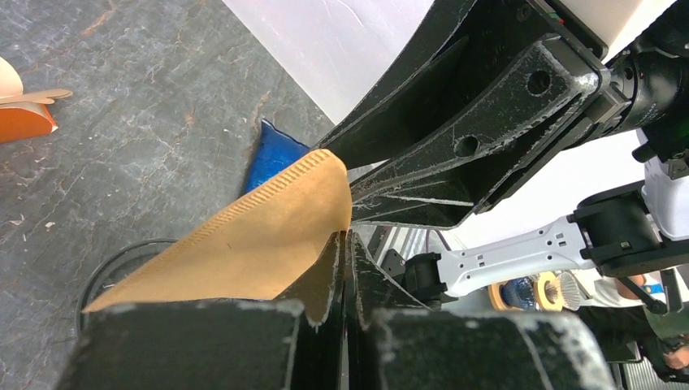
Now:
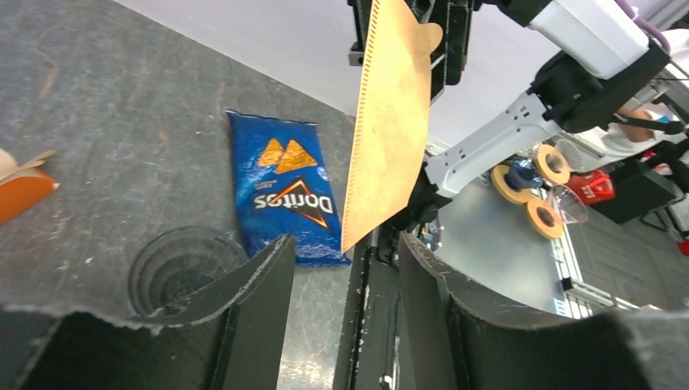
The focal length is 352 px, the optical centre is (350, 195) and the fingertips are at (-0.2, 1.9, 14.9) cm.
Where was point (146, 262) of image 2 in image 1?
[122, 264]
